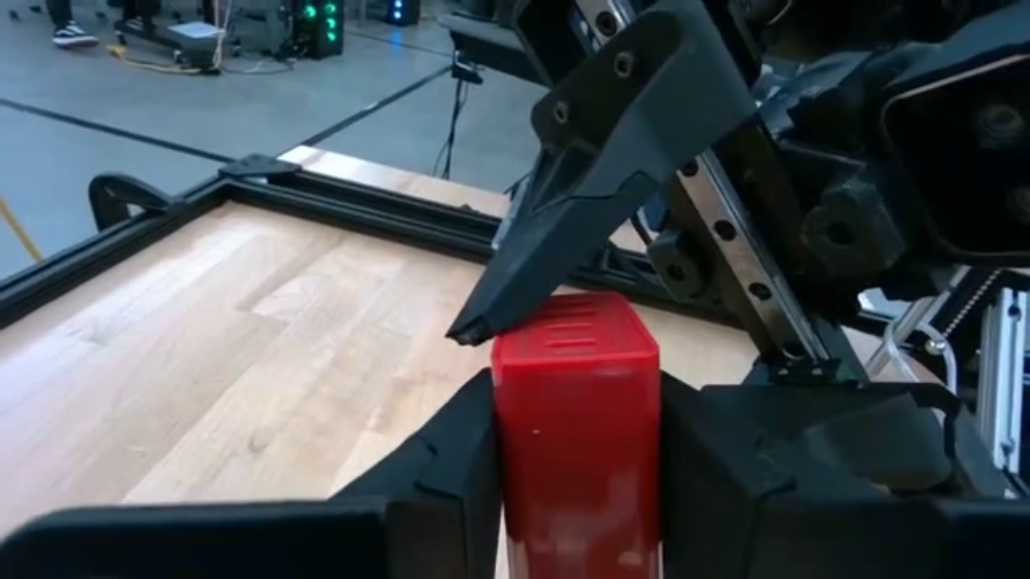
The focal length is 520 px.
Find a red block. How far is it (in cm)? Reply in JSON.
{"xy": [576, 361], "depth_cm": 8.2}
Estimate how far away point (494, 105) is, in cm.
390.1
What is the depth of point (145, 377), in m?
0.329
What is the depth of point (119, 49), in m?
3.390
